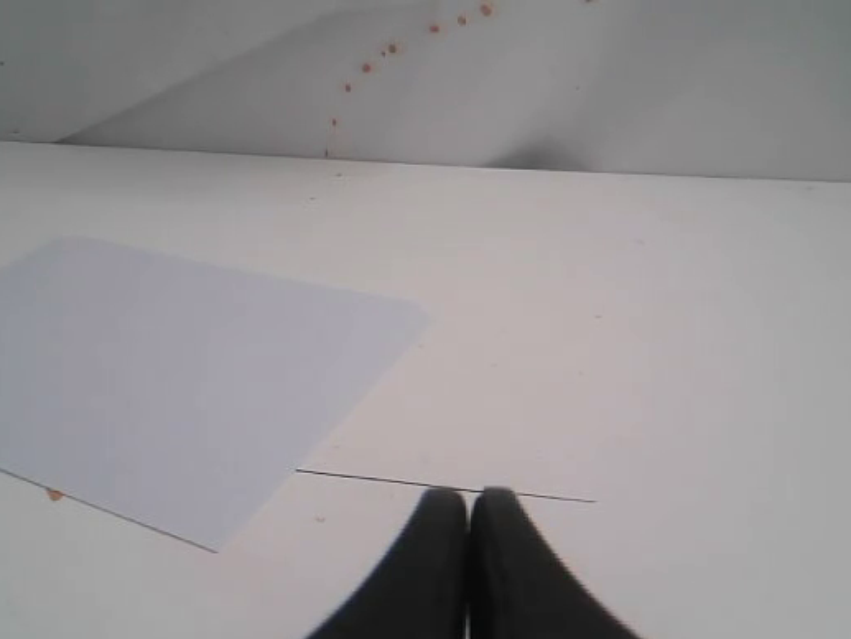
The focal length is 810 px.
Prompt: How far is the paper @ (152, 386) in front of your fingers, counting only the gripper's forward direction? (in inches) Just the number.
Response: 12.3

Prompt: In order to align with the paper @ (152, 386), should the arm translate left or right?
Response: left

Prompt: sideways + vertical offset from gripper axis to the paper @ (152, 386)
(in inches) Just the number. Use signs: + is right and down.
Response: (-6.4, 3.7)

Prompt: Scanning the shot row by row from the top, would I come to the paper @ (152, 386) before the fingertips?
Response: yes

